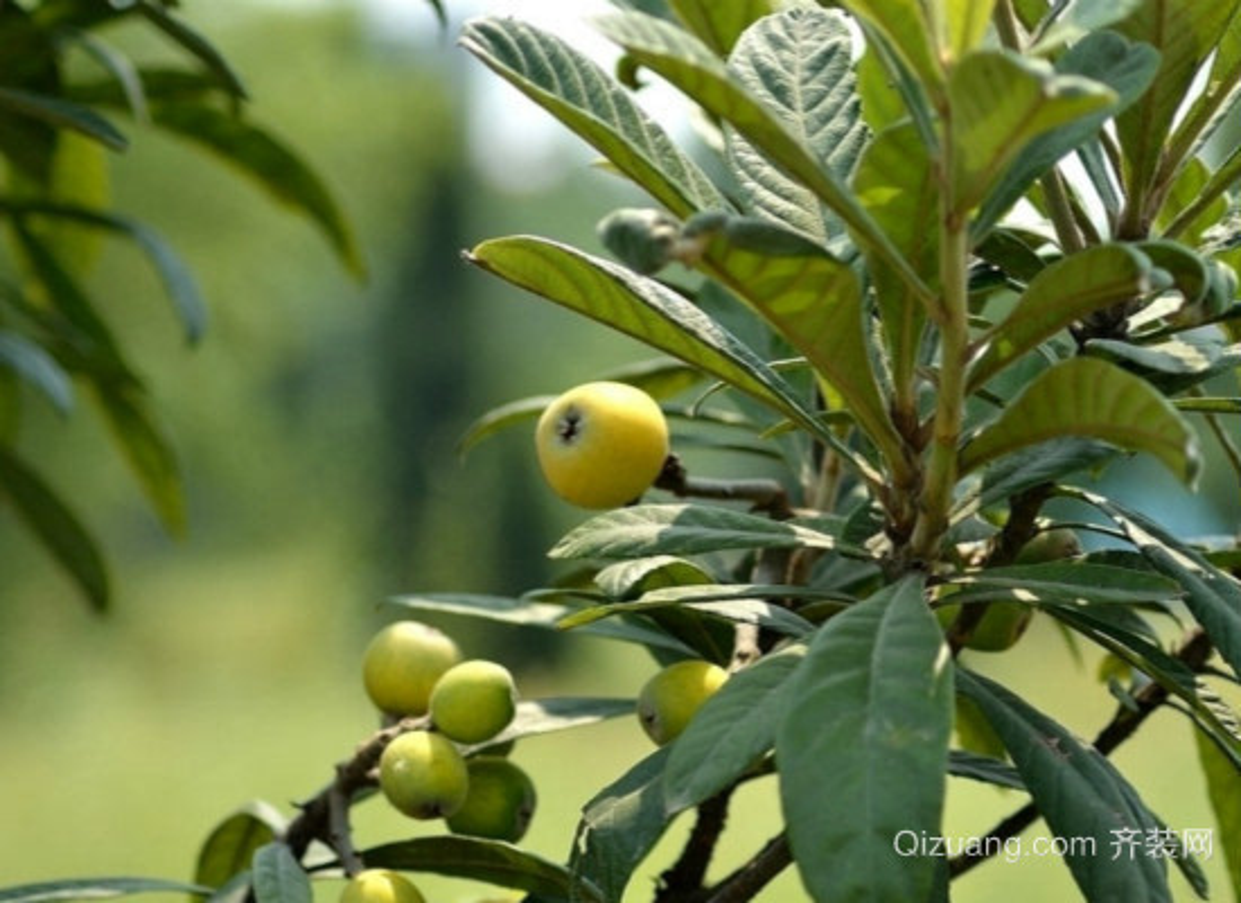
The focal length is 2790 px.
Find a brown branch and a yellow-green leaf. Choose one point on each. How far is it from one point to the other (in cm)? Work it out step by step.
Brown branch: at (1102, 746), depth ≈ 82.9 cm
Yellow-green leaf: at (1090, 416), depth ≈ 64.0 cm
Gap across the image ≈ 10.2 cm
Depth gap = 82.9 − 64.0 = 18.9 cm
Straight-line distance = √(gap across the image² + depth gap²) = √(10.2² + 18.9²) = 21.5 cm
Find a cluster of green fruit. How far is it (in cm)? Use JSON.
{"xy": [447, 734], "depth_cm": 76.3}
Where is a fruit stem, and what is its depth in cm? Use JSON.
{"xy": [725, 488], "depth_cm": 78.9}
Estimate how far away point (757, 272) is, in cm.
65.1
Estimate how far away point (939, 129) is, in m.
0.636
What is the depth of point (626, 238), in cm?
60.4
